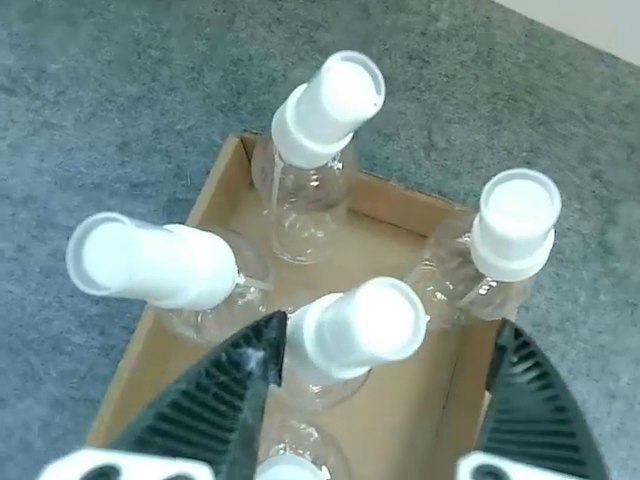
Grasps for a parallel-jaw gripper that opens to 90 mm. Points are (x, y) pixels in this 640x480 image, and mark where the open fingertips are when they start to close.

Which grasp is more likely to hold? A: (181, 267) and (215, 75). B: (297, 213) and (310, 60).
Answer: B

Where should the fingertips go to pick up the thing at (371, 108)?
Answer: [[237, 133], [397, 121]]

